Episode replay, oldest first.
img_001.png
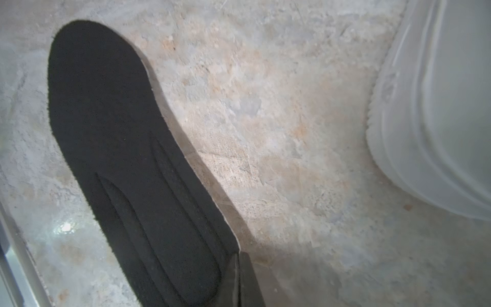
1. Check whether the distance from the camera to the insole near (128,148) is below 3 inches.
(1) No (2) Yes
1
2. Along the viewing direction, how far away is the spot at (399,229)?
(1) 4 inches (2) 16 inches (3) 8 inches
1
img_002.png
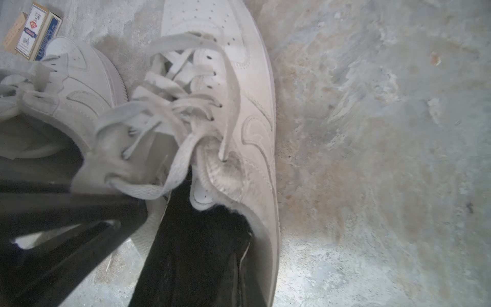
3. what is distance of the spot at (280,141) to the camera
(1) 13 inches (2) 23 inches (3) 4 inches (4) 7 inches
4
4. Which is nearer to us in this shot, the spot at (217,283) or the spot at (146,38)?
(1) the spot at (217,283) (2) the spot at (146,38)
1
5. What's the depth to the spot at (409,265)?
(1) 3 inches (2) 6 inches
2
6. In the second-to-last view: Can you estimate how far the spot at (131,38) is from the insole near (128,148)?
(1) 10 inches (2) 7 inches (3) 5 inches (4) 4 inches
4
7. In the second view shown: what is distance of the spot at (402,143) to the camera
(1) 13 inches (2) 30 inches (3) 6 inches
3
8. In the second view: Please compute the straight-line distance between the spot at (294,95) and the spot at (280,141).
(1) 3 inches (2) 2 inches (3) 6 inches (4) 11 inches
2
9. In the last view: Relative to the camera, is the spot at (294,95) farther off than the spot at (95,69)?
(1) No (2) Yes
1
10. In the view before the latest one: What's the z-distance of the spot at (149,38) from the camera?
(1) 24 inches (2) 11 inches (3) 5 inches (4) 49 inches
3
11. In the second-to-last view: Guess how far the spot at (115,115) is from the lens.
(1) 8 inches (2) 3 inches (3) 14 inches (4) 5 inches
4
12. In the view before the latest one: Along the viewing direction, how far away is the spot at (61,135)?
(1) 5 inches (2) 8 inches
1
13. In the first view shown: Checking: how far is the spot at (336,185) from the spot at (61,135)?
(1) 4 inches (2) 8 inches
2
